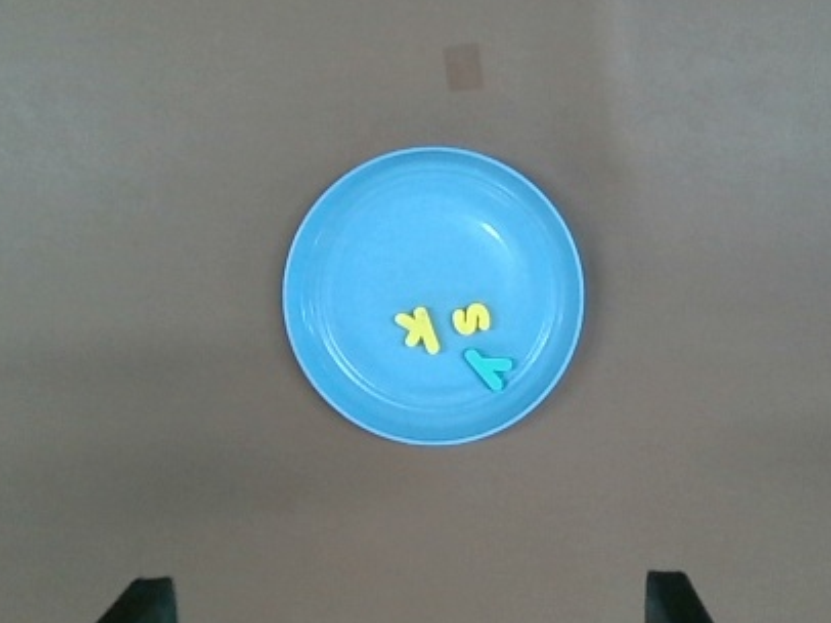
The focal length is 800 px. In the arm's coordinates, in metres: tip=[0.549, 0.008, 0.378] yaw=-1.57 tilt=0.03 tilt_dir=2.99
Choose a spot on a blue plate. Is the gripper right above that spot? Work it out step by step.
Blue plate: at (432, 292)
Where the gripper would land: (452, 318)
Error right in the image: about -0.013 m
Error up in the image: about 0.018 m
Image right, in the arm's axes = (cos(yaw), sin(yaw)) = (cos(-1.57), sin(-1.57)) = (0.001, -1.000)
Image up, in the arm's axes = (-sin(yaw), cos(yaw)) = (1.000, 0.001)
Move = error right * image right + error up * image up = -0.013 * (0.001, -1.000) + 0.018 * (1.000, 0.001) = (0.018, 0.013) m
New position = tip + move = (0.549, 0.008) + (0.018, 0.013) = (0.567, 0.021) m
Distance to move = sqrt(0.018^2 + 0.013^2) = 0.022 m
Lined up (within 0.02 m)? 0.022 >= 0.02, so no
